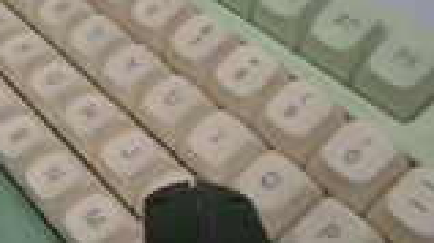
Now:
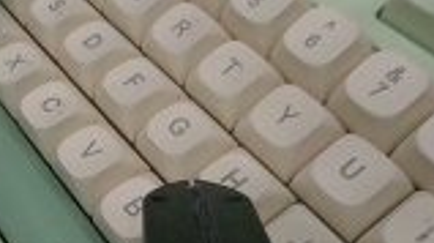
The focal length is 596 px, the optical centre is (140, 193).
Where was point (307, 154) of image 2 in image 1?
[146, 92]
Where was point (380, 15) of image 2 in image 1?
out of view
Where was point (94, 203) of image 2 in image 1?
out of view
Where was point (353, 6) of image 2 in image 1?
out of view
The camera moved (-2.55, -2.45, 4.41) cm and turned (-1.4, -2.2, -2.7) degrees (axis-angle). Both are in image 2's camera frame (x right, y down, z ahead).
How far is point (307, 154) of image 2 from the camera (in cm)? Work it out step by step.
In image 1: (146, 92)
Lens distortion: small
Corrected for the turn = (146, 92) rotated by (1.4, 2.2, 2.7) degrees = (174, 78)
Disparity in x = 174 - 307 = -133 px
Pixels from centre = 174 - 140 = 34 px
Depth = (focal length * move right - pixels from centre * move ahead) / disparity = (596 * (-2.55) - 34 * 4.41) / (-133) = (-1519.8 - 149.94) / (-133) = -1669.74 / (-133) = 12.6 cm
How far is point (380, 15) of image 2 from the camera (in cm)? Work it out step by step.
In image 1: out of view, so can't triangulate
Depth: about 14.3 cm
